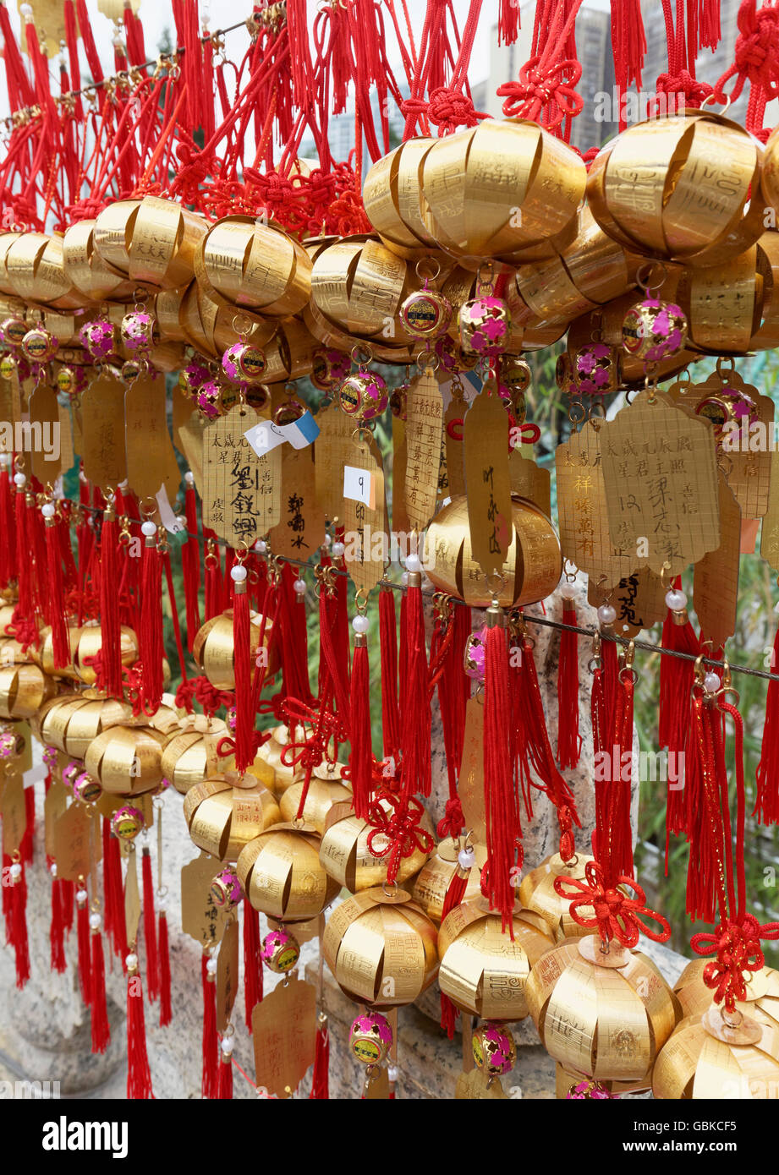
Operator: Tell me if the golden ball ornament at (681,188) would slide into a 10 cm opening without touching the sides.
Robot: Yes.
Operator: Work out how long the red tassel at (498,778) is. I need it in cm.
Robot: Roughly 11.9 cm.
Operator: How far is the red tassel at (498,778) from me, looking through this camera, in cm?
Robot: Roughly 42.8 cm.
